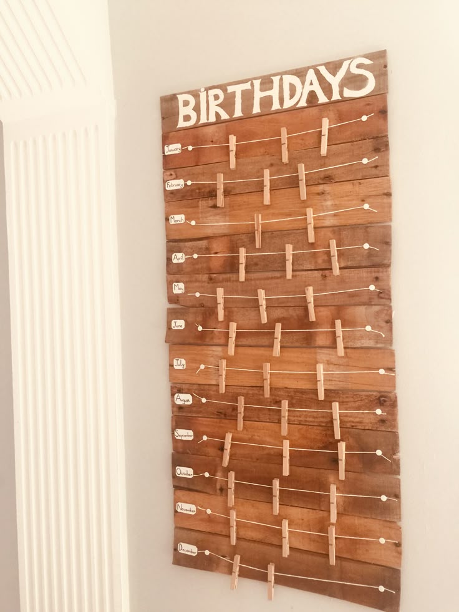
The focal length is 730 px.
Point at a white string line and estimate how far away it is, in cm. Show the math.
Position in the image: (302, 577)
Edge pixels: (197, 553), (395, 594)
Size in pixels = √((395 - 197)² + (594 - 553)²) = 202 px
Actual size ≈ 36.7 cm
Distance from the camera = focal length × actual size / size in pixels = 730 × 36.7 / 202 = 132.6 cm
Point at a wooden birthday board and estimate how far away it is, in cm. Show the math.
Position in the image: (284, 332)
Edge pixels: (273, 73), (292, 586)
Size in pixels = √((292 - 273)² + (586 - 73)²) = 513 px
Actual size ≈ 98.3 cm
Distance from the camera = focal length × actual size / size in pixels = 730 × 98.3 / 513 = 139.9 cm
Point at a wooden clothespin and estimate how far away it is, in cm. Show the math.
Position in the image: (332, 545)
Edge pixels: (331, 524), (332, 564)
Size in pixels = √((332 - 331)² + (564 - 524)²) = 40 px
Actual size ≈ 7.3 cm
Distance from the camera = focal length × actual size / size in pixels = 730 × 7.3 / 40 = 133.2 cm
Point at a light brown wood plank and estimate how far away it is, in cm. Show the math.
Position in the image: (294, 482)
Edge pixels: (172, 469), (398, 499)
Size in pixels = √((398 - 172)² + (499 - 469)²) = 228 px
Actual size ≈ 43.2 cm
Distance from the camera = focal length × actual size / size in pixels = 730 × 43.2 / 228 = 138.3 cm
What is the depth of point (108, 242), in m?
1.522
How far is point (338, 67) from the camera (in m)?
1.357
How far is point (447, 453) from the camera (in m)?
1.301
